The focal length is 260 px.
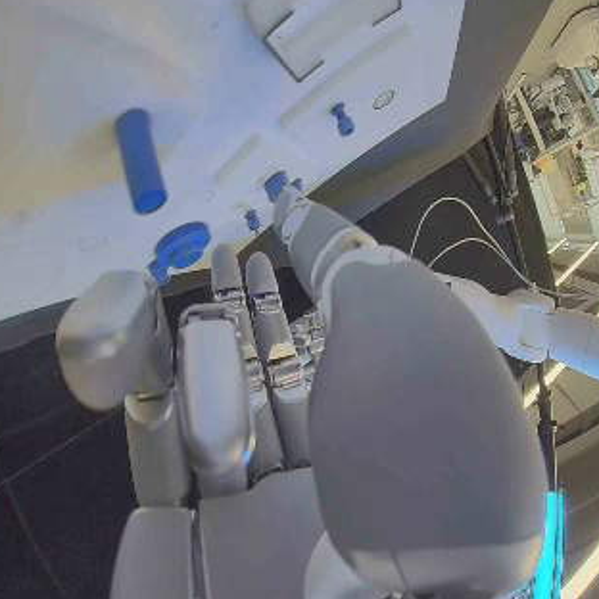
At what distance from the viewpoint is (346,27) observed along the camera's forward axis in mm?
102

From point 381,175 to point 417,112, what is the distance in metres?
0.19

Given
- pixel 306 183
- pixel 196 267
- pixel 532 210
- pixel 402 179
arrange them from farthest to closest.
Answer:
pixel 532 210, pixel 402 179, pixel 196 267, pixel 306 183

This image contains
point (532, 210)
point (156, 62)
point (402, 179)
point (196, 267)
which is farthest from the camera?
point (532, 210)

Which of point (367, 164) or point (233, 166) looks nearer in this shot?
point (233, 166)

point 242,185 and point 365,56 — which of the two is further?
point 242,185

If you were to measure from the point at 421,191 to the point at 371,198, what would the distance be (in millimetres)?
192

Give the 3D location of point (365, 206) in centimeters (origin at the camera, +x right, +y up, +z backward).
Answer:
(16.5, 19.1, -62.6)

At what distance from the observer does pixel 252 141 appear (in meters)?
0.18

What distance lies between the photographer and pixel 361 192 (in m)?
0.49

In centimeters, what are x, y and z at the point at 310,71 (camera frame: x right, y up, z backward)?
(0.3, 9.9, -12.1)

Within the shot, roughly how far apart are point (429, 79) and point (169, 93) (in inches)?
8.96

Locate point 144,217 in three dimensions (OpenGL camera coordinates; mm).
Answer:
(-127, 53, -190)

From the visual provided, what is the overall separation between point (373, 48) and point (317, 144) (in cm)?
9.8

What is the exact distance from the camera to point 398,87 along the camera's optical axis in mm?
192

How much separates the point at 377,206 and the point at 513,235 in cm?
40.6

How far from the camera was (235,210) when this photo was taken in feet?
0.90

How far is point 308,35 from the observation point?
0.323 ft

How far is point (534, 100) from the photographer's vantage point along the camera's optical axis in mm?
1875

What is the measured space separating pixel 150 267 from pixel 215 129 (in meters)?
0.17

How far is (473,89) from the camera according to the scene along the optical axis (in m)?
0.25

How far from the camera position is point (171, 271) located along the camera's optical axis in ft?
1.09

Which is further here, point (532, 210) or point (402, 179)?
point (532, 210)
